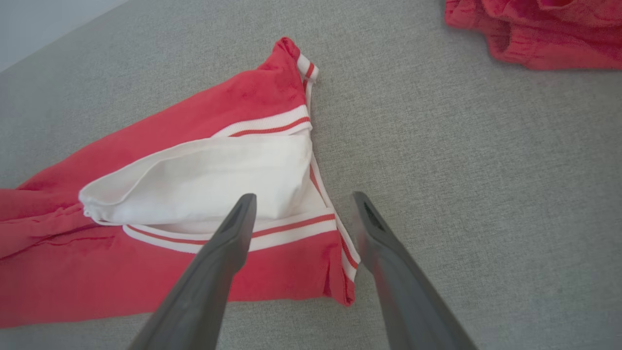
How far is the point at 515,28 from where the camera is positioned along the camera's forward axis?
0.139 metres

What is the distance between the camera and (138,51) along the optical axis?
0.247m

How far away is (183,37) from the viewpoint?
23.5cm

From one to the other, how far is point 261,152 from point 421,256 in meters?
0.123

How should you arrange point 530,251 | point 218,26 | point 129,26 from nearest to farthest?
point 530,251 → point 218,26 → point 129,26

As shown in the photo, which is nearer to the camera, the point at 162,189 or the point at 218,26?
the point at 162,189

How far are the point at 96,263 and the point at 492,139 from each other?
0.985 ft

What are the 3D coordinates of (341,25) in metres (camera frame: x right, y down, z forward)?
(0.024, -0.138, 0.194)

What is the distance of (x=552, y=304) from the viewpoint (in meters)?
0.132

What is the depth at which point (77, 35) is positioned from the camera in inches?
11.87

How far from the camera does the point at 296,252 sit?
15.3cm

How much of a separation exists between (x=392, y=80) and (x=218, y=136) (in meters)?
0.131

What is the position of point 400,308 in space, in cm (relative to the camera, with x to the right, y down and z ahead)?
(2.4, 3.1, 6.3)

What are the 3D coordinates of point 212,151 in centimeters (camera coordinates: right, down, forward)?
(-6.5, -2.7, 15.6)

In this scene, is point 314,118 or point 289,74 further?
point 314,118

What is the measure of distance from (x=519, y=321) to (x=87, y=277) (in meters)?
0.304

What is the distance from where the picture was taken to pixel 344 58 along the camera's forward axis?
0.607 ft

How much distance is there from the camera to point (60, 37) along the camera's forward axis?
1.025 feet

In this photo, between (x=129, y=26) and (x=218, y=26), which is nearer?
(x=218, y=26)

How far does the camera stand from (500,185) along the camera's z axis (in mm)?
147

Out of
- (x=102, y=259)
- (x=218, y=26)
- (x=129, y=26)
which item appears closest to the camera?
(x=102, y=259)

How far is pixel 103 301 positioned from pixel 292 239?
0.525 ft

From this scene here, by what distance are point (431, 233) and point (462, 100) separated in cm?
9.3
